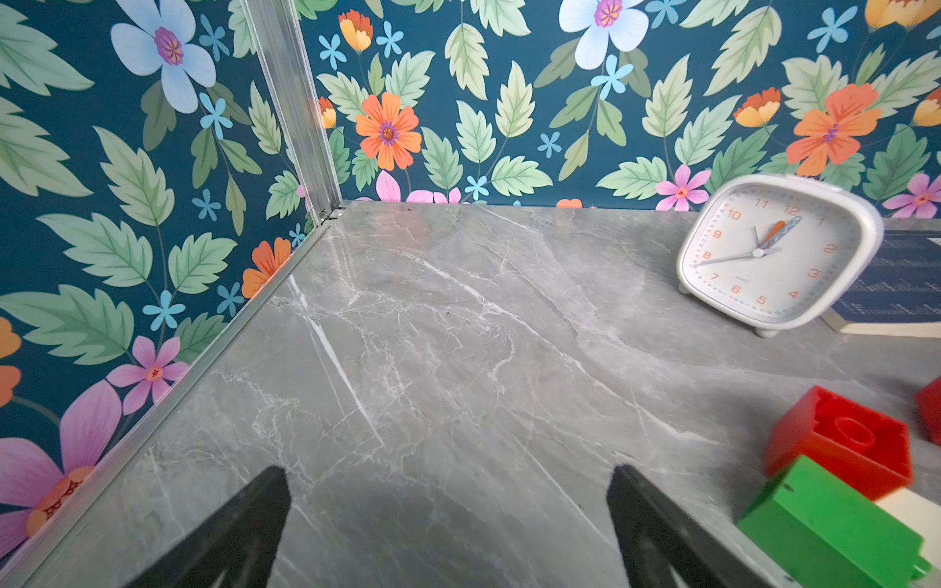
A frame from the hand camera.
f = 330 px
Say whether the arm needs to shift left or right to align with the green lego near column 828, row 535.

Right.

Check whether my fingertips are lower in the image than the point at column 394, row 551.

No.

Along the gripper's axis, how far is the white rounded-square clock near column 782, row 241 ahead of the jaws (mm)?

154 mm.

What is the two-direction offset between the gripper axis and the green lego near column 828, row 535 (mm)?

Right: 152 mm and down: 52 mm.

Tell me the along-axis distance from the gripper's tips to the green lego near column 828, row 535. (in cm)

1.5 cm.

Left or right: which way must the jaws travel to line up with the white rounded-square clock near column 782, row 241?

Right.

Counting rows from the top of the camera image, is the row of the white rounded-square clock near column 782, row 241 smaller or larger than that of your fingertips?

Smaller.

